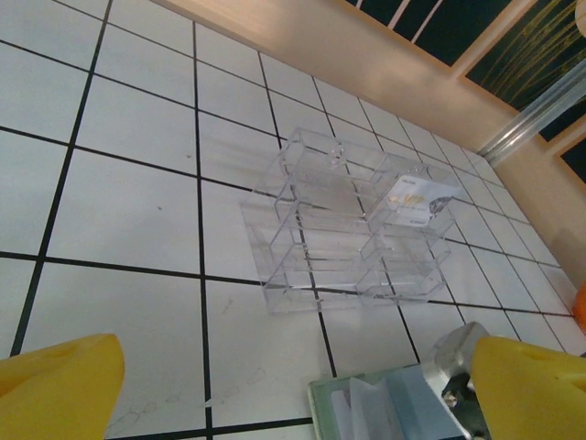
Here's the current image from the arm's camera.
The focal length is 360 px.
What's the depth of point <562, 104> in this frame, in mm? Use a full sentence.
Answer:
From the lens, point <562, 104> is about 759 millimeters away.
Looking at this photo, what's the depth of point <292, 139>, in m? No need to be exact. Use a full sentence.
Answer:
The camera sees point <292, 139> at a depth of 0.44 meters.
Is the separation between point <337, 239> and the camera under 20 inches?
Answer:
yes
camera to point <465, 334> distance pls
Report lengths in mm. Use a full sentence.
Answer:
The distance from the camera to point <465, 334> is 175 millimeters.
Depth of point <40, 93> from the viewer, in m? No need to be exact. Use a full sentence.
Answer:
In this image, the depth of point <40, 93> is roughly 0.29 meters.
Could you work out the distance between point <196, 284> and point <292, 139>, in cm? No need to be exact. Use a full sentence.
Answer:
As the crow flies, point <196, 284> to point <292, 139> is 24 centimeters.
